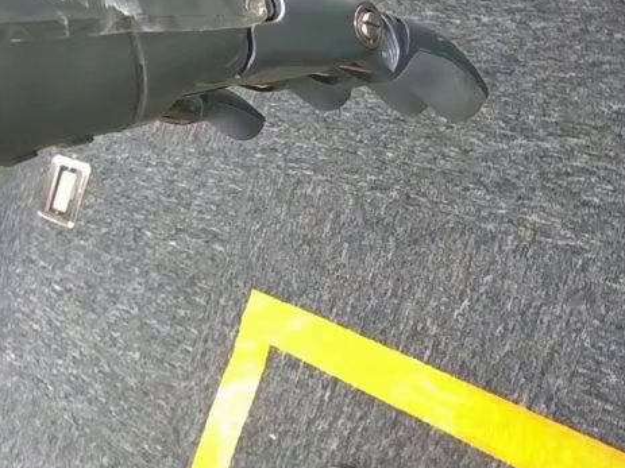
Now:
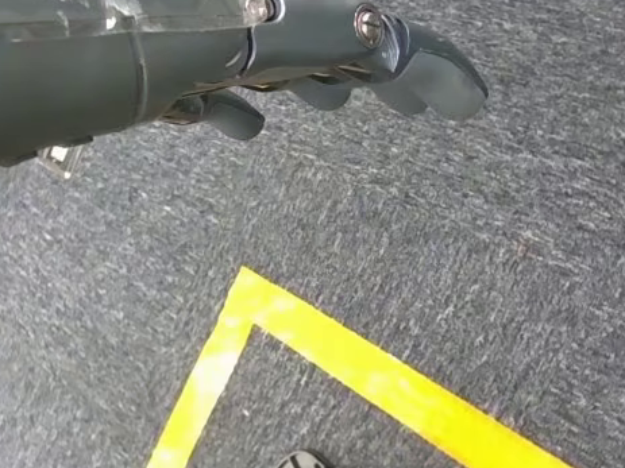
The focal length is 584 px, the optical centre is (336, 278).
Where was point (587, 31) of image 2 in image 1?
[565, 13]
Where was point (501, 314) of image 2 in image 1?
[518, 302]
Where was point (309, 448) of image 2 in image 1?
[341, 463]
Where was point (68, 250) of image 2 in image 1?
[78, 298]
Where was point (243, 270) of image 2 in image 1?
[254, 293]
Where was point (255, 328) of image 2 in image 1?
[273, 349]
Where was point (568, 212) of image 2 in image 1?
[571, 190]
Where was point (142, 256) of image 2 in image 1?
[152, 294]
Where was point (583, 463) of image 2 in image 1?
[623, 441]
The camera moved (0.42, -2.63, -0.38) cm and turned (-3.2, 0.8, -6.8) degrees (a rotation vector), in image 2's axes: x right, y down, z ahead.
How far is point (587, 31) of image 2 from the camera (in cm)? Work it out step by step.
In image 1: (565, 13)
Lens distortion: small
Corrected for the turn = (565, 13) rotated by (3.2, -0.8, 6.8) degrees = (594, 4)
Shift in y = 4 - 31 = -27 px
Pixels from centre = 4 - 278 = -274 px
Depth = (focal length * move down - pixels from centre * move ahead) / shift = (584 * (-2.63) - (-274) * (-0.38)) / (-27) = (-1535.92 - 104.12) / (-27) = -1640.04 / (-27) = 60.7 cm
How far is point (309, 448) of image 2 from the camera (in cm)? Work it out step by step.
In image 1: (341, 463)
Lens distortion: small
Corrected for the turn = (341, 463) rotated by (3.2, -0.8, 6.8) degrees = (313, 427)
Shift in y = 427 - 448 = -21 px
Pixels from centre = 427 - 278 = 149 px
Depth = (focal length * move down - pixels from centre * move ahead) / shift = (584 * (-2.63) - 149 * (-0.38)) / (-21) = (-1535.92 - (-56.62)) / (-21) = -1479.3 / (-21) = 70.4 cm
